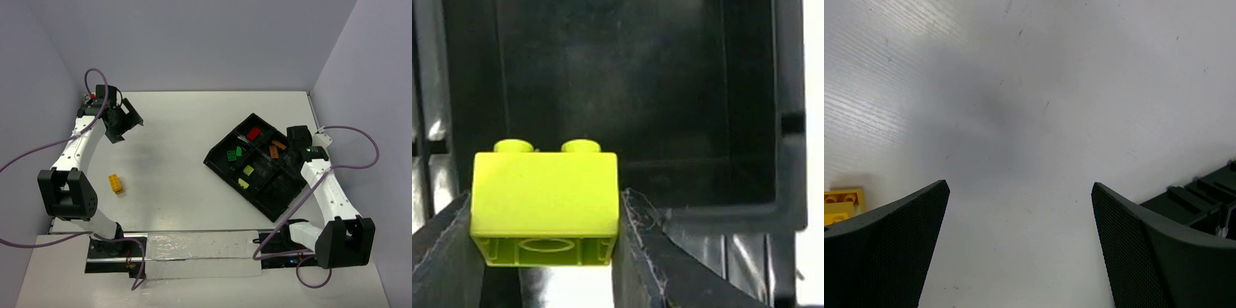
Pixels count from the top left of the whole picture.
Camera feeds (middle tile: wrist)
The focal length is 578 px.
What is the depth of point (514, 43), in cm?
25.3
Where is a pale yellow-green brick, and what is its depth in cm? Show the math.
Position in the image: (544, 203)
Edges: (471, 203), (619, 203)
Size in the image = 619 - 471 = 148 px
True size: about 3.1 cm
Depth = focal length * true size / size in the image = 578 * 3.1 / 148 = 12.1 cm
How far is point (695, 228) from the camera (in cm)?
17.8
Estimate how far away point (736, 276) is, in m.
0.203
